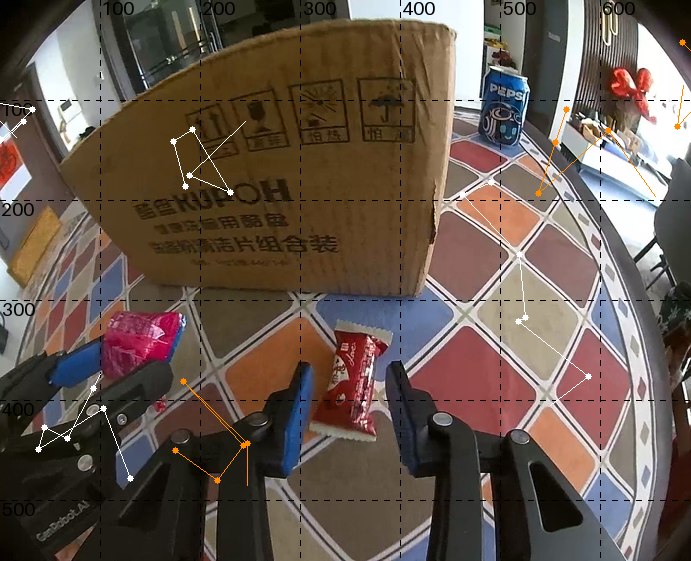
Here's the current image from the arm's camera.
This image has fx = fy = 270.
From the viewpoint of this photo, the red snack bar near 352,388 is 12.6 cm away.
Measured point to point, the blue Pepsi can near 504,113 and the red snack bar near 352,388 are 35.7 cm apart.
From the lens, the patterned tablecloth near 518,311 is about 15.6 cm away.
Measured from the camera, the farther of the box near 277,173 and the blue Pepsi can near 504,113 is the blue Pepsi can.
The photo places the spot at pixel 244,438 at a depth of 6.6 cm.
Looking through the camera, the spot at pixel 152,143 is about 7.8 cm away.
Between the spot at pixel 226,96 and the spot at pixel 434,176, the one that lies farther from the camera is the spot at pixel 434,176.
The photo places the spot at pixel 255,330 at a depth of 17.0 cm.
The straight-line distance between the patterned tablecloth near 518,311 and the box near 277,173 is 16.8 cm.
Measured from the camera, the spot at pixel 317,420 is 12.8 cm away.
